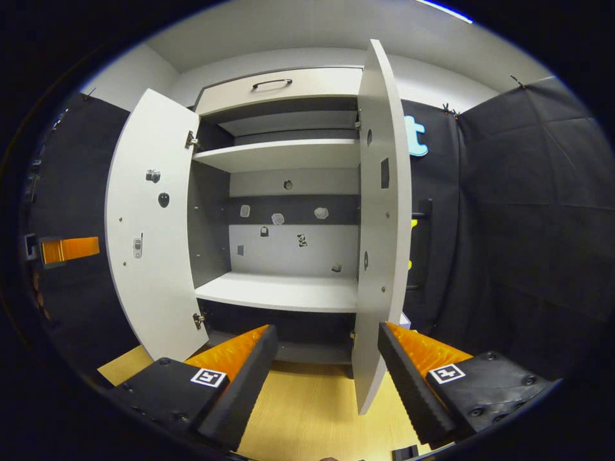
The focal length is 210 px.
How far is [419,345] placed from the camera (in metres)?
0.09

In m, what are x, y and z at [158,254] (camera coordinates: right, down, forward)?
(-0.332, 0.056, 0.362)

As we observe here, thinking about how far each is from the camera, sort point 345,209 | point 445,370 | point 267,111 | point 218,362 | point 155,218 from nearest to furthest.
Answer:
1. point 445,370
2. point 218,362
3. point 155,218
4. point 267,111
5. point 345,209

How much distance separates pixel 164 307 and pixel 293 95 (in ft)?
2.10

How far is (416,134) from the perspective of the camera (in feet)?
2.62

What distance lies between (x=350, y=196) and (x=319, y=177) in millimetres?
117

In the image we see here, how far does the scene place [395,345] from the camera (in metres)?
0.10

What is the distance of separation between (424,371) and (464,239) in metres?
0.98

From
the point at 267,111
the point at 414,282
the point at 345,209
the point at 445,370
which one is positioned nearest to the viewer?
the point at 445,370

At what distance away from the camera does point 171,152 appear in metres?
0.38

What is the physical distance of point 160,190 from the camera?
0.36 meters

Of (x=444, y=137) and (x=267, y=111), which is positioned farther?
(x=444, y=137)

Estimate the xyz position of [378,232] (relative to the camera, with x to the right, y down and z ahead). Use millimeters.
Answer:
(88, 3, 245)

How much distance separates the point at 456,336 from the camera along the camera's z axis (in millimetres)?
688

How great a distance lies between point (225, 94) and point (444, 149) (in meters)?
0.98

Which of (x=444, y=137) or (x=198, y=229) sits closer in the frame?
(x=198, y=229)

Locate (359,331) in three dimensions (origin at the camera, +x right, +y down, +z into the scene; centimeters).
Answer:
(9.6, 22.1, 34.2)

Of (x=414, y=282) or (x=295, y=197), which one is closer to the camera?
(x=295, y=197)

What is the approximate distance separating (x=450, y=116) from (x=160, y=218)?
52.87 inches

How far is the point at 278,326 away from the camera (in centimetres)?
59.2

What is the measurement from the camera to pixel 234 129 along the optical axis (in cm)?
60.3

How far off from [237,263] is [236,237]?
4.10 inches

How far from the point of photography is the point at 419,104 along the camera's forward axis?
2.543 ft
